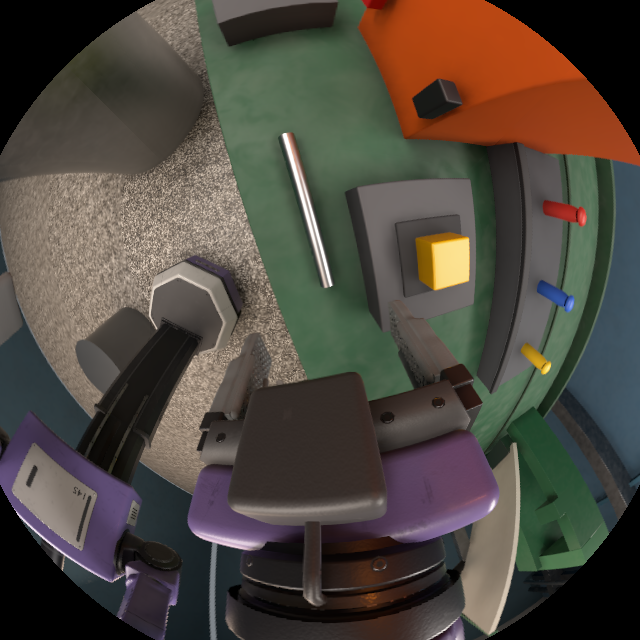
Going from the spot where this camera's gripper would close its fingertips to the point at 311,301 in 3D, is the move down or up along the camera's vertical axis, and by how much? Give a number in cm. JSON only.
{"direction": "up", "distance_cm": 3.0}

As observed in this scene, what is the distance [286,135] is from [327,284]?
0.506 ft

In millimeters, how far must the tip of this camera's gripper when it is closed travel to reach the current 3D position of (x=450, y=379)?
97

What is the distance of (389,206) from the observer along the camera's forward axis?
15.4cm

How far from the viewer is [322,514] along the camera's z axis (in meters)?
0.03

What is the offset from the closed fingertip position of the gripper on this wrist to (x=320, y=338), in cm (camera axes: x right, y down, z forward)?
(-0.4, 1.3, 11.0)

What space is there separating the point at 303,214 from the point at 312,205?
1.2 centimetres

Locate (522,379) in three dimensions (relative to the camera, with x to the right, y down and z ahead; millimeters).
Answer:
(573, 168, 407)

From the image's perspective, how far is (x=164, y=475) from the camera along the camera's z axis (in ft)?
8.25

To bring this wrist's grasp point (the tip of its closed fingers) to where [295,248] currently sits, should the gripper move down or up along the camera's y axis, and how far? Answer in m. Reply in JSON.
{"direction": "up", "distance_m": 0.083}

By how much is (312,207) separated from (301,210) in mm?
11

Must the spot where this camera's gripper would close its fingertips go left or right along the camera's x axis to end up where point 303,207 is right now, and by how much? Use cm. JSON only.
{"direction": "left", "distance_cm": 2.0}

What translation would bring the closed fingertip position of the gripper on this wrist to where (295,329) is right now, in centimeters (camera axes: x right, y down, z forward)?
(-3.4, 0.2, 10.1)

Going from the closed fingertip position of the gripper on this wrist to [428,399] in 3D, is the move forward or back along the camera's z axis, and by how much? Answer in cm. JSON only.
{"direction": "back", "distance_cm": 9.5}

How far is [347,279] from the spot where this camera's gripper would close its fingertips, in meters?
0.10

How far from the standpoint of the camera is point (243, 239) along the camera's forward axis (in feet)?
3.28

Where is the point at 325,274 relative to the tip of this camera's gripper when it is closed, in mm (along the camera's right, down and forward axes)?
(1, -55, 55)

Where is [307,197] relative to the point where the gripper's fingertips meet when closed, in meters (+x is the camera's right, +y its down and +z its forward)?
(-0.016, -0.121, 0.018)

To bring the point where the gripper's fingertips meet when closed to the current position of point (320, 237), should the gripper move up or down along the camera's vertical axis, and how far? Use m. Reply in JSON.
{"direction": "up", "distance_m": 0.088}

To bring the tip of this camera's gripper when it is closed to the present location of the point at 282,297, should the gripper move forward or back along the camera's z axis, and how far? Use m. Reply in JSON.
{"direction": "forward", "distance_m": 0.080}
